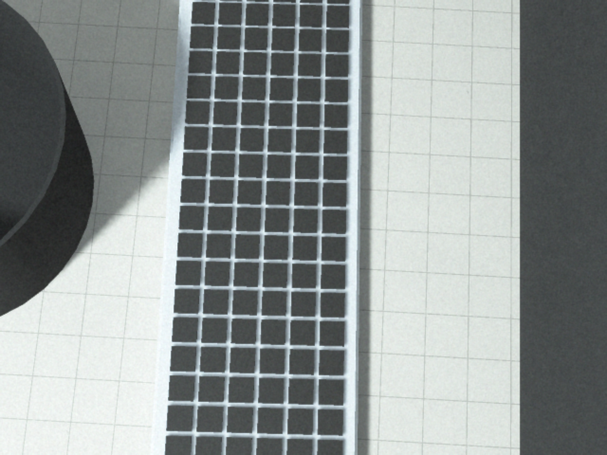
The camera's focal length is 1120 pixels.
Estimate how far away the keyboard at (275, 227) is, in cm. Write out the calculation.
True size ≈ 12.9 cm
Endpoints: (165, 226), (360, 228)
Size in pixels = sqrt((360 - 165)^2 + (228 - 226)^2) = 195 px
Distance = focal length * true size / size in pixels = 1120 * 12.9 / 195 = 74.1 cm
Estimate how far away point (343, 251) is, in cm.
74.1
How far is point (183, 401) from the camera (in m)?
0.714
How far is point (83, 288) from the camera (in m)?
0.750
